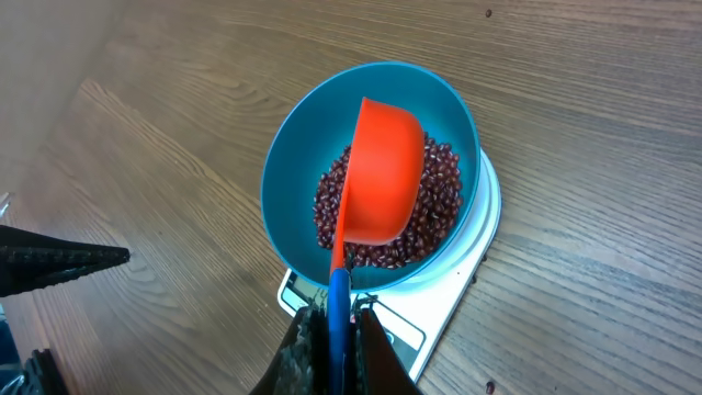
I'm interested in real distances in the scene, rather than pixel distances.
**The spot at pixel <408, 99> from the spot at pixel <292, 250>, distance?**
6 inches.

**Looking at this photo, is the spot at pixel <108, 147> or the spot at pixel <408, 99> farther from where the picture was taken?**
The spot at pixel <108, 147>.

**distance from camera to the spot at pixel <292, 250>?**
11 inches.

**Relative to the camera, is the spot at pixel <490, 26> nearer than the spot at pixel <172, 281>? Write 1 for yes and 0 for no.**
1

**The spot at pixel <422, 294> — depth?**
11 inches.

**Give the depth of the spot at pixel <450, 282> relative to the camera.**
11 inches.

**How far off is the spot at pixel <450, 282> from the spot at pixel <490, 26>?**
10 inches.

